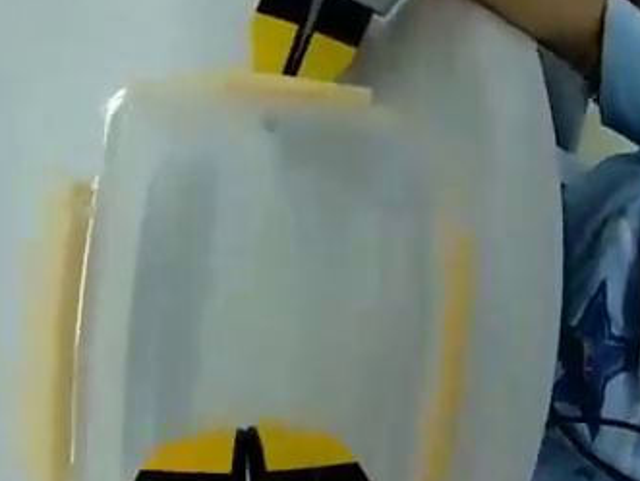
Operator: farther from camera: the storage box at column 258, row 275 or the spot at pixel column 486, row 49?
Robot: The farther one is the spot at pixel column 486, row 49.
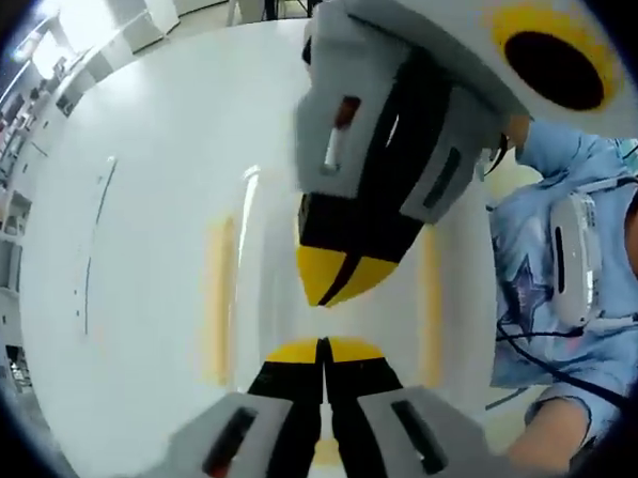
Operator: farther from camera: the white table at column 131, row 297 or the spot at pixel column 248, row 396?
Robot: The farther one is the white table at column 131, row 297.
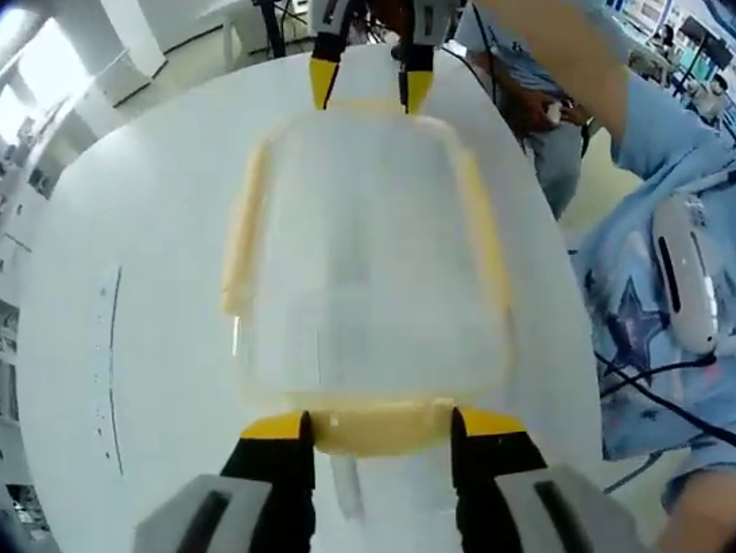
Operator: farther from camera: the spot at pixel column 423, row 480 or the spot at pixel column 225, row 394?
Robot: The farther one is the spot at pixel column 225, row 394.
